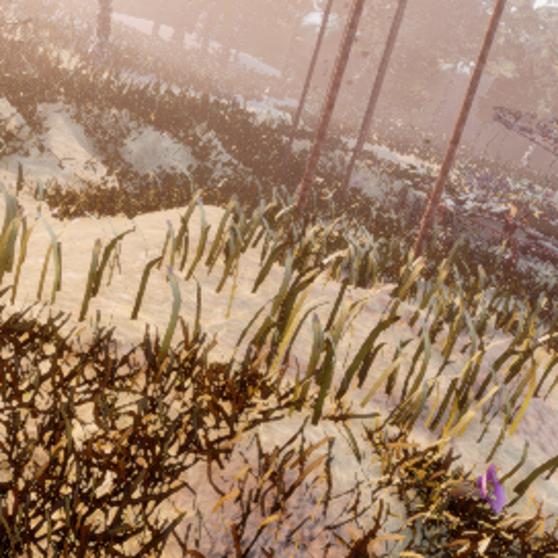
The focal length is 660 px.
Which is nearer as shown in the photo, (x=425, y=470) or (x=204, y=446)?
(x=204, y=446)

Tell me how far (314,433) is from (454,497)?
45.3 inches

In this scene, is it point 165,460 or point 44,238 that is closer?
point 165,460

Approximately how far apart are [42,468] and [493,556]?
3.24 meters

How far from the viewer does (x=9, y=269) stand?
295 inches

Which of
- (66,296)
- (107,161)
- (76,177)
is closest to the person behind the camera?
(66,296)

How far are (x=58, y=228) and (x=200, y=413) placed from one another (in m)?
6.32

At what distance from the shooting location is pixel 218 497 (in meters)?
4.29

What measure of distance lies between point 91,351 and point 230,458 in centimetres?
155

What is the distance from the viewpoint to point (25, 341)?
5367 millimetres

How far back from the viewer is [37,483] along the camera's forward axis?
3955 mm

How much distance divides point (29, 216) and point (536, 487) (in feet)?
28.1

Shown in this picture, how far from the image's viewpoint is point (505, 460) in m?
7.08

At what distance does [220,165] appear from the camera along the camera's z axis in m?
18.8

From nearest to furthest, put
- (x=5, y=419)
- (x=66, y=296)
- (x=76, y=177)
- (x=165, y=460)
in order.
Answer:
1. (x=165, y=460)
2. (x=5, y=419)
3. (x=66, y=296)
4. (x=76, y=177)

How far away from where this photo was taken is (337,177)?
1012 inches

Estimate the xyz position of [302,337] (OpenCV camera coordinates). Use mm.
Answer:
(263, 657, 8117)

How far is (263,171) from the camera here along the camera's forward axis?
1980 centimetres

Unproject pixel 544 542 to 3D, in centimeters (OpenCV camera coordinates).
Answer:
(229, 224, 617)

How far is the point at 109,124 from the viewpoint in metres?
16.8

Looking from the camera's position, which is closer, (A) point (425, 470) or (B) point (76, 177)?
(A) point (425, 470)

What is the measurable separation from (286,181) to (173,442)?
17.0 meters

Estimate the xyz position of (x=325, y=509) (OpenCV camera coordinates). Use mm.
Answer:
(280, 1441, 4443)
